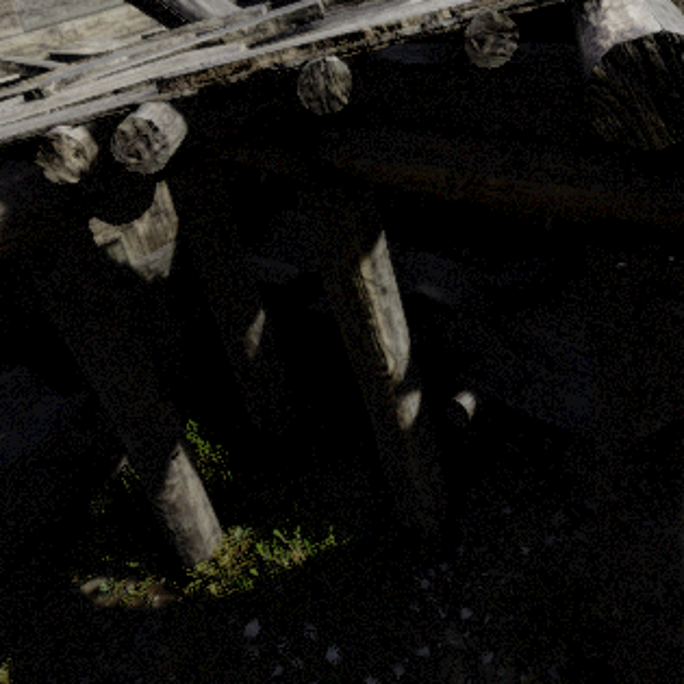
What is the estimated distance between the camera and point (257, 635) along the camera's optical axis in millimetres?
7028

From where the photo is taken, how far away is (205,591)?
7.52m

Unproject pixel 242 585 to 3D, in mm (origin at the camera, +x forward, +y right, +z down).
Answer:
(7486, -975, 2334)

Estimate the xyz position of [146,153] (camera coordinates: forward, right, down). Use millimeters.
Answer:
(2768, -791, -784)

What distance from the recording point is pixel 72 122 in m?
2.97

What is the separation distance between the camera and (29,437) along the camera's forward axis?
687cm

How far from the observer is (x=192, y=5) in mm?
5203

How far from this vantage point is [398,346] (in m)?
5.89

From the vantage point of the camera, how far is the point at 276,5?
15.3ft

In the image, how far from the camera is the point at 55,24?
23.8 ft

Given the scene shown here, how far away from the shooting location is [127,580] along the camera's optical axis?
8.39 metres
